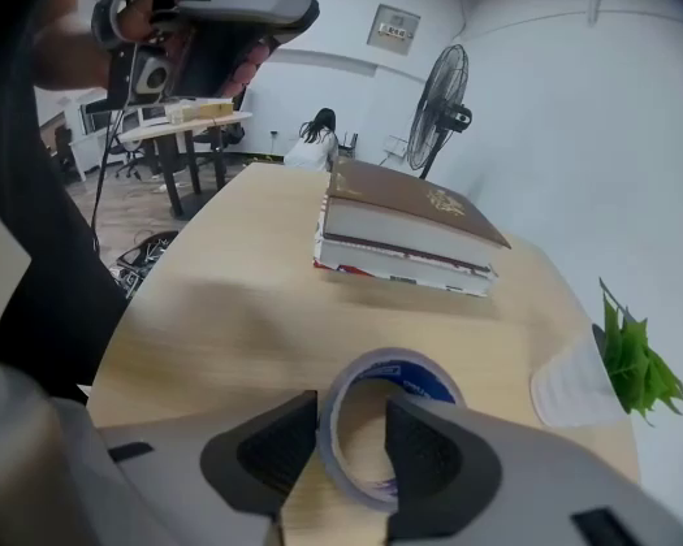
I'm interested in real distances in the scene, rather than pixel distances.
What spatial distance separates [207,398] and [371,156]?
2.747 meters

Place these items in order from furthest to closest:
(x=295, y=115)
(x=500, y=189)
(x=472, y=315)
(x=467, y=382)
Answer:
(x=295, y=115) > (x=500, y=189) > (x=472, y=315) > (x=467, y=382)

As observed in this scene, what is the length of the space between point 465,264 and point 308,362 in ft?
0.687

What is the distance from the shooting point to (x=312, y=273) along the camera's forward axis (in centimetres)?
20.7

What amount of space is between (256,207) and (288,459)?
296 millimetres

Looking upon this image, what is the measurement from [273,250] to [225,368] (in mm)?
136

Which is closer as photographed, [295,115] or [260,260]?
[260,260]

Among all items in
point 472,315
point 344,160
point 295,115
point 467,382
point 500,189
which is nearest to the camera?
point 467,382

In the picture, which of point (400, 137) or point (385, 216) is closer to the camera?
point (385, 216)

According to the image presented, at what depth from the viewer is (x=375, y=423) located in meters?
0.115

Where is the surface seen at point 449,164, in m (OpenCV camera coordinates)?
(0.888, -0.930, 1.435)

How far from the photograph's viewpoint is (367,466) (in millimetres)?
93

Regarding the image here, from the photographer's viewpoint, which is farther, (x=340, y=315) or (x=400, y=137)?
(x=400, y=137)

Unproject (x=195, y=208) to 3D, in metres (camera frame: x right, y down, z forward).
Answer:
(-1.105, -0.510, 1.298)

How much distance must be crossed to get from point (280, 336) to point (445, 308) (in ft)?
0.607

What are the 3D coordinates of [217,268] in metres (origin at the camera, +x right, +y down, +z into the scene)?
(-0.126, -0.007, 0.185)

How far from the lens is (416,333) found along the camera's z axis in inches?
7.11

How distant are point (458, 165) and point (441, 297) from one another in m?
1.593

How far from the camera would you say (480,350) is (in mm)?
181

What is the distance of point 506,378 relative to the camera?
16.0 cm

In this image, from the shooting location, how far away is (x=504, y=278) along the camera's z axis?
0.305m

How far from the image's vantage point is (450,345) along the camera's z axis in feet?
0.587

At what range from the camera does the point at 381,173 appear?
24.4 cm
